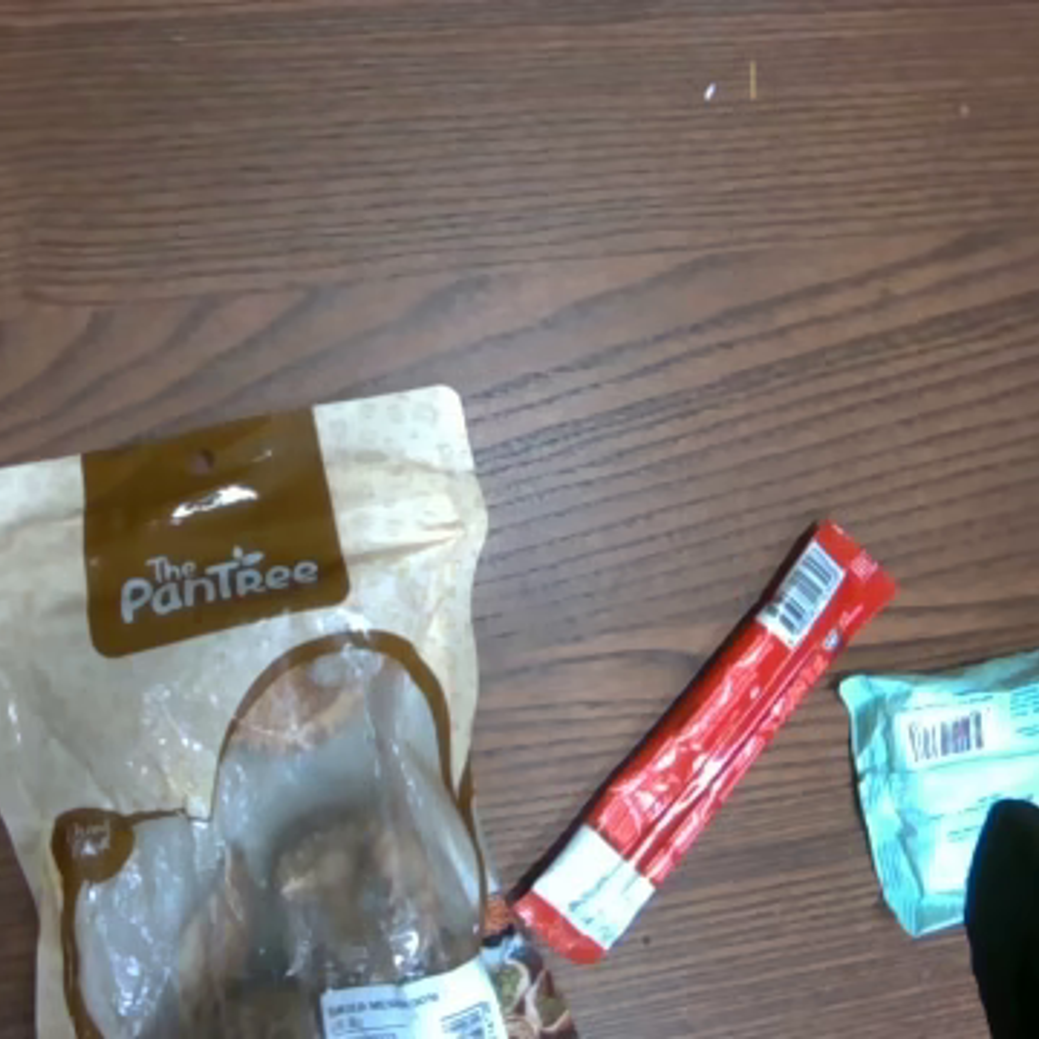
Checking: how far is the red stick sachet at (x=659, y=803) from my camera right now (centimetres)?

28.6 cm

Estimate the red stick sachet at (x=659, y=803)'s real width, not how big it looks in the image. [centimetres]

2.9 cm

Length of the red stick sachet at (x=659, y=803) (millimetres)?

158 mm

